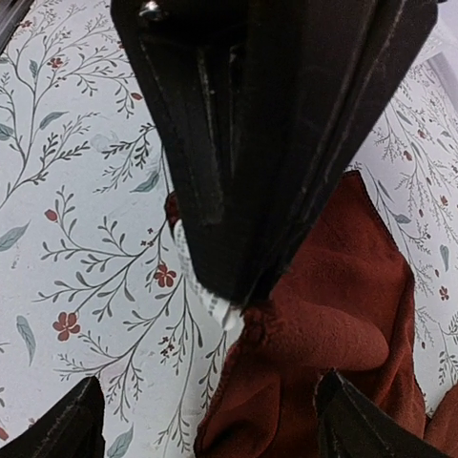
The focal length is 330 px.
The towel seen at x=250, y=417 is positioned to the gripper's right.
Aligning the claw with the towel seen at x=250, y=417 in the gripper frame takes 26 mm to the right and 95 mm down.
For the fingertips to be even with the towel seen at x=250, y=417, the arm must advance 48 mm.
